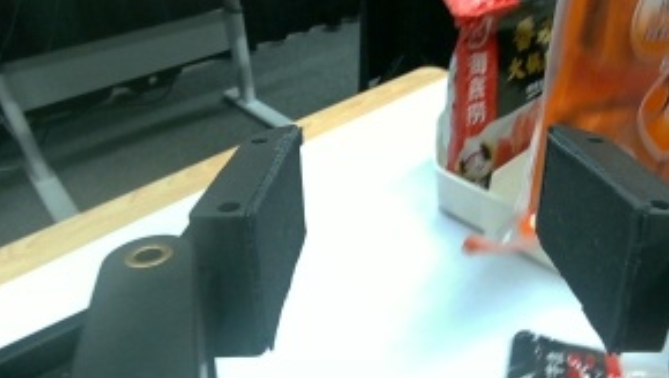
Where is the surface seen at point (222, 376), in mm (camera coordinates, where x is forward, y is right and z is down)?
(334, -71, 121)

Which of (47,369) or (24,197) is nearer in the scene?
(47,369)

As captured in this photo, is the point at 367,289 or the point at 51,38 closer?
the point at 367,289

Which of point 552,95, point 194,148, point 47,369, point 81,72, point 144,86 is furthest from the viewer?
point 144,86

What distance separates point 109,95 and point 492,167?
81.85 inches

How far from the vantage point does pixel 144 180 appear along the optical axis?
5.621ft

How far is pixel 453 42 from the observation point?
1.50 meters

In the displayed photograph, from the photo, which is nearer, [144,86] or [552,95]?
[552,95]

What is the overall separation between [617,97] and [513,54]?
186 millimetres

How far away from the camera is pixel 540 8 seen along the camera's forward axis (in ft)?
1.17

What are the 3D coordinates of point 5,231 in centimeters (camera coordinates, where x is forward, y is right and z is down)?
(154.9, -93.7, 12.2)

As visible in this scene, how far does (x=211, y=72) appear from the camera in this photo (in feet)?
7.86

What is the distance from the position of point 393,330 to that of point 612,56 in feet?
0.76

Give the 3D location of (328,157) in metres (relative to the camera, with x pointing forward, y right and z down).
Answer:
(0.538, -0.004, -0.033)

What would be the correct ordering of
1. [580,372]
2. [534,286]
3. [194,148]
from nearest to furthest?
[580,372] → [534,286] → [194,148]

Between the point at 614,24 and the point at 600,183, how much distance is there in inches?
5.33

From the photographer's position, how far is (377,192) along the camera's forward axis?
1.582 feet

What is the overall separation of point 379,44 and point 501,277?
1.37 m

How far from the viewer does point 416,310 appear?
36.5 cm

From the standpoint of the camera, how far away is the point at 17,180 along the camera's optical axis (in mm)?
1756

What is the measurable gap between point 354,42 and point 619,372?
8.188ft

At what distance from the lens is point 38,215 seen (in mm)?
1599

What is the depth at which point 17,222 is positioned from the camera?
1.58 m
